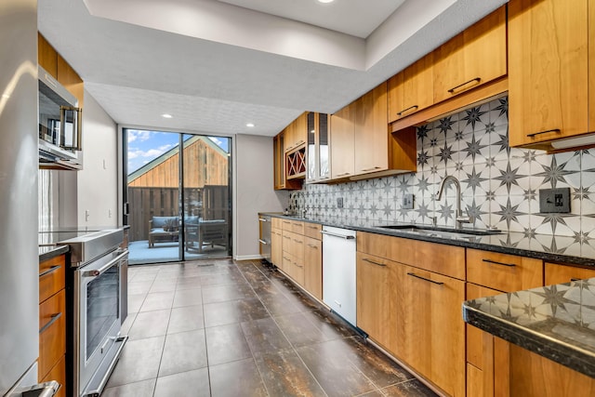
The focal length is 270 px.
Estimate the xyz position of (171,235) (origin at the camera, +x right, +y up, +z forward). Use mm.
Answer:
(-2344, -692, 5059)

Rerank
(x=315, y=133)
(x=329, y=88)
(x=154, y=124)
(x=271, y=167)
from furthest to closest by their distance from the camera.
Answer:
(x=271, y=167), (x=154, y=124), (x=315, y=133), (x=329, y=88)

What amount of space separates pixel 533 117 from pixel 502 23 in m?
0.56

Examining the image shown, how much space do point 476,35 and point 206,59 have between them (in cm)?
173

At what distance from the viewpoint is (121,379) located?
1.72m

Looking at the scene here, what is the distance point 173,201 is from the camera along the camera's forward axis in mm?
5055

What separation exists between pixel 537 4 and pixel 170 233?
212 inches

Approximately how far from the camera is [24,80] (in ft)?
2.31

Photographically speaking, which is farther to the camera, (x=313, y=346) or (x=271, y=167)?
(x=271, y=167)

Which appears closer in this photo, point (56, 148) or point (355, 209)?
point (56, 148)

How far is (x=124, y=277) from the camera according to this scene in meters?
2.31

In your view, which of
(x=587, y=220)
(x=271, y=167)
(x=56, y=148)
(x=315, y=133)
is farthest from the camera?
(x=271, y=167)

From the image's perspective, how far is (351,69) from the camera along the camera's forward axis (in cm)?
212

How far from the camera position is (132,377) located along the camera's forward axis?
174 centimetres

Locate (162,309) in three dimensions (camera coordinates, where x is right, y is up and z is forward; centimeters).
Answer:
(-141, -115, 283)

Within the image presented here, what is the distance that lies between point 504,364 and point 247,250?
5.00 meters

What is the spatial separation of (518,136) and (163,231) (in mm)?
5208

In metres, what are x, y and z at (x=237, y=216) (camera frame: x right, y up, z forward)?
(-1.15, -0.34, 5.22)

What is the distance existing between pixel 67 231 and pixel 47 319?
1040mm

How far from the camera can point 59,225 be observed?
2674 millimetres

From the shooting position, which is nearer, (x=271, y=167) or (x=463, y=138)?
(x=463, y=138)

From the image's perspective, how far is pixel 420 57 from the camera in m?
1.95

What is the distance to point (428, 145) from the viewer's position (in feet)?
7.58
